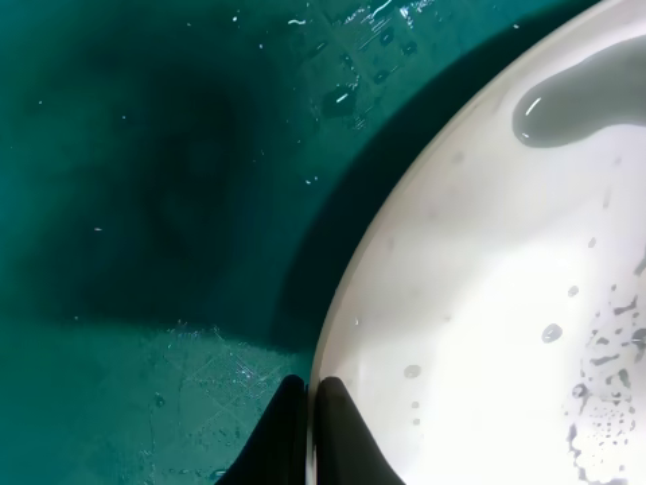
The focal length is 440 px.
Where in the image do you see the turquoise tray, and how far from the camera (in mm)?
(81, 202), 89 mm

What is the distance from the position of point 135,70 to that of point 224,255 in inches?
1.63

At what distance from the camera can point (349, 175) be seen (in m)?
0.097

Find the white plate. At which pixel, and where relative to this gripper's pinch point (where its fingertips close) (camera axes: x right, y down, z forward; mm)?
(525, 297), offset (53, -21, 13)

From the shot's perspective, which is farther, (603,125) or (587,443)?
(587,443)

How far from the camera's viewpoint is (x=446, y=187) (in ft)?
0.315

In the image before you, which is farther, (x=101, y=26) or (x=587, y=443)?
(x=587, y=443)

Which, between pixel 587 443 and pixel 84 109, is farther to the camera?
pixel 587 443

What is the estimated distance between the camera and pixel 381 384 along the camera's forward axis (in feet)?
0.350

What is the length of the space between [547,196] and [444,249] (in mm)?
27

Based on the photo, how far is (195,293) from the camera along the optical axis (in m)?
0.099

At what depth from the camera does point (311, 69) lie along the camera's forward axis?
8.9 centimetres

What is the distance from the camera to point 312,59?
0.089 m

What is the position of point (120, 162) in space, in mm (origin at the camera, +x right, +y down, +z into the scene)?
(-42, -16, 88)

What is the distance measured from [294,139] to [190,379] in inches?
2.47

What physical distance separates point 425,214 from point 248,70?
0.048 metres

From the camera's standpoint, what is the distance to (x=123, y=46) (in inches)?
3.24

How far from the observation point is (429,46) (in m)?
0.091

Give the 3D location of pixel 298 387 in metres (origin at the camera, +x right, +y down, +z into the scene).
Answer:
(-0.005, 0.028, 0.086)
